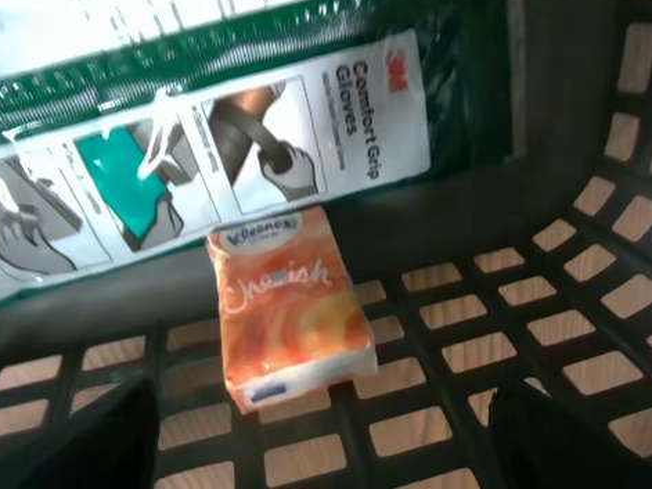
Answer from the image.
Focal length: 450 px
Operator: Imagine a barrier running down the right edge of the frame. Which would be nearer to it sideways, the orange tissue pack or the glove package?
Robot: the orange tissue pack
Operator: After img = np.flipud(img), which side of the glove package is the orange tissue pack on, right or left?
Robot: right
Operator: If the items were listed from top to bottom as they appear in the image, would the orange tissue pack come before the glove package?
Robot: no
